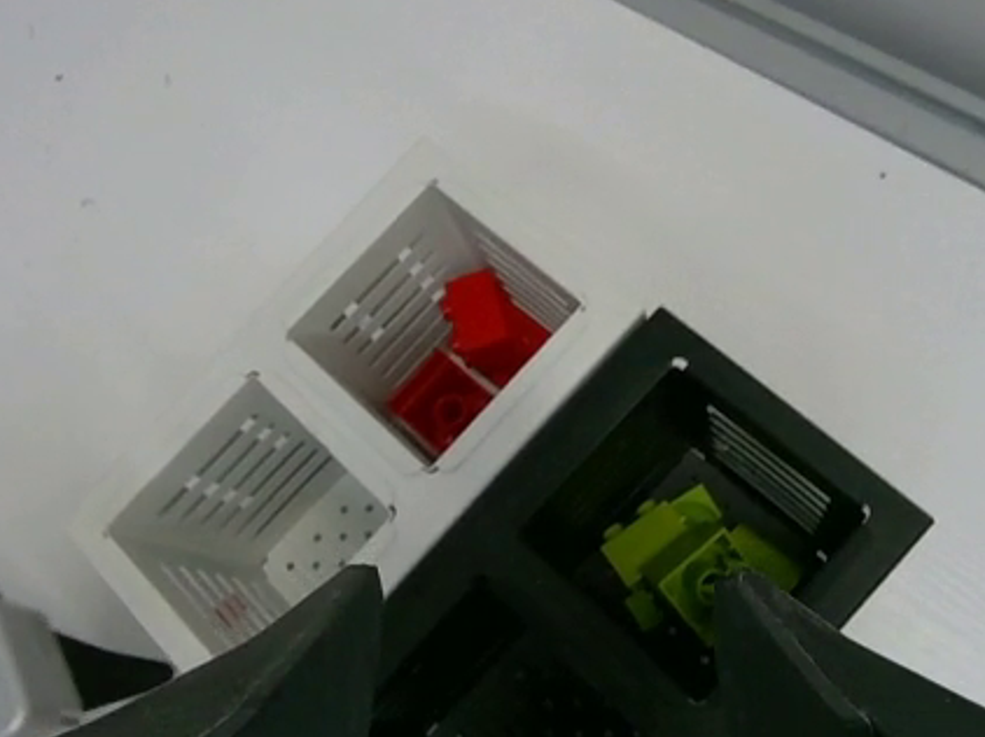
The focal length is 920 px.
Does the part of the black container located at [871, 502] fall inside the left half of the frame?
[a] yes
[b] no
Answer: b
Compared with the left side of the image, does the right side show less or more of the containers located at [243, 488]?
[a] less
[b] more
Answer: a
Suppose the photo fades out column by column, beginning on the right. Is the black container located at [871, 502] gone before the middle of the picture?
[a] yes
[b] no
Answer: a
